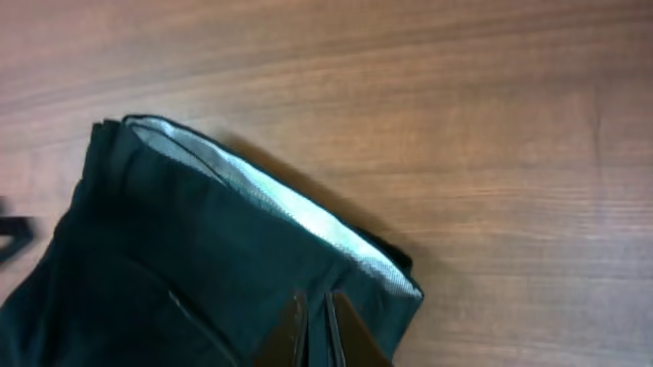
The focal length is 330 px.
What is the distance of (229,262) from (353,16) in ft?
0.739

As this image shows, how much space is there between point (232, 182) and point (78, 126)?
7.13 inches

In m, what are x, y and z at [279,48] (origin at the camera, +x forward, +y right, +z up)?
(0.284, -0.038, 0.115)

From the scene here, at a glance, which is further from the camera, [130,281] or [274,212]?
[130,281]

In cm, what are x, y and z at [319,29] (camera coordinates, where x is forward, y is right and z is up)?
(27.8, -0.3, 12.9)

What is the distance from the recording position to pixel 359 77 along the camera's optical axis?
0.869ft

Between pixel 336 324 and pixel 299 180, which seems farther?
pixel 299 180

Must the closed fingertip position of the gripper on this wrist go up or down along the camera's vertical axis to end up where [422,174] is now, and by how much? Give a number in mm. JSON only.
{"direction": "up", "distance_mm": 40}

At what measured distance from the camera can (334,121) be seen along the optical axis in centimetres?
26.4

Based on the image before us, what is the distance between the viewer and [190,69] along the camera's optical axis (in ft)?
0.984

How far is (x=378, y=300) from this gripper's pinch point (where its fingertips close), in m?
0.154

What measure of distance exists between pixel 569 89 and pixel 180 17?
0.331 meters

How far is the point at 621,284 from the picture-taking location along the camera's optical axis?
0.685 feet

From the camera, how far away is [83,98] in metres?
0.322

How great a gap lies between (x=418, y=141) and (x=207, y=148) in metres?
0.168

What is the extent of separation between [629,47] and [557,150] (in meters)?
0.086

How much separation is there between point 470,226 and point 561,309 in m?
0.075

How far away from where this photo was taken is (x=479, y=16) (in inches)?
9.88

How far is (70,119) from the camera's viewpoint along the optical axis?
0.322 metres

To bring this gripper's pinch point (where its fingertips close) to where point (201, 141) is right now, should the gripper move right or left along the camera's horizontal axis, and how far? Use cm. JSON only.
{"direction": "left", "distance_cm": 10.0}

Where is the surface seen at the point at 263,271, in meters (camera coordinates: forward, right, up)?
(0.257, -0.046, -0.069)

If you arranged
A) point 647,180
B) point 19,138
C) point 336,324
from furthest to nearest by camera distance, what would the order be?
1. point 19,138
2. point 647,180
3. point 336,324

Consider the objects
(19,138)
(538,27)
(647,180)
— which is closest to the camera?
(647,180)

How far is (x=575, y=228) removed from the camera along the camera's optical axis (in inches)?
8.59

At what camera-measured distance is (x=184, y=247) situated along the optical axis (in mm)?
276

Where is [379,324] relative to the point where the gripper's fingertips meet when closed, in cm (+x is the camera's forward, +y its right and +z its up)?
(13.9, 4.0, -6.6)
